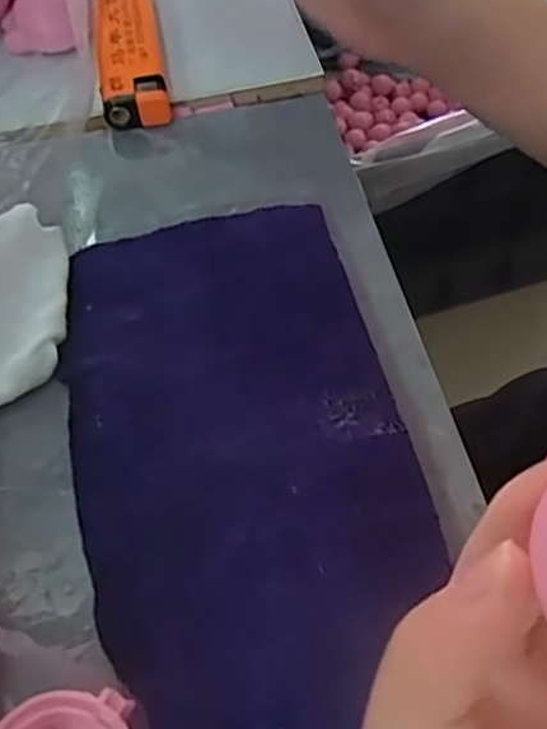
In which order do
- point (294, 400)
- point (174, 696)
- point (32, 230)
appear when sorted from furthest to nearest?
point (32, 230) > point (294, 400) > point (174, 696)

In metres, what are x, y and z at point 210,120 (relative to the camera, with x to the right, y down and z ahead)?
(-0.023, -0.092, 0.280)

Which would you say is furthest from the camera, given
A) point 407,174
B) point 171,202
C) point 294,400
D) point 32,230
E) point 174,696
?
point 407,174

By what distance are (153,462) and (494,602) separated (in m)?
0.120

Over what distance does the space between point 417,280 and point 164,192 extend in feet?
2.809

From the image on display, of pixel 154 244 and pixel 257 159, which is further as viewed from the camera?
pixel 257 159

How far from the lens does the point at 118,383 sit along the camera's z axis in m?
0.211

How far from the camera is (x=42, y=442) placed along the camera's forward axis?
0.692ft

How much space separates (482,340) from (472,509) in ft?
3.312

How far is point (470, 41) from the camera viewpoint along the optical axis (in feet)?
0.902

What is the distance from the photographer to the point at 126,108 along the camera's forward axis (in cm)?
26.6

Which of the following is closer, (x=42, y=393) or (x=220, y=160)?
(x=42, y=393)

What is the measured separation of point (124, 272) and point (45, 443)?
57mm

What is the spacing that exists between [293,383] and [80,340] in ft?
0.203

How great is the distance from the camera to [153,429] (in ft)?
0.673

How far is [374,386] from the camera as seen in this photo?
0.673 ft

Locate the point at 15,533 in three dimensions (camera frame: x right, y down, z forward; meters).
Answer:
(-0.064, 0.042, 0.199)

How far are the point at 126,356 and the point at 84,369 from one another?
12 mm

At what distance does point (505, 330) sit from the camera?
1159mm

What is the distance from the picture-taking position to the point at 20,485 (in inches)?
8.11

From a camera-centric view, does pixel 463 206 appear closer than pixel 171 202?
No

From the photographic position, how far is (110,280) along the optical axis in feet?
0.761

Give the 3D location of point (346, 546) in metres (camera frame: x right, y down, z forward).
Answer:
(0.018, 0.043, 0.182)
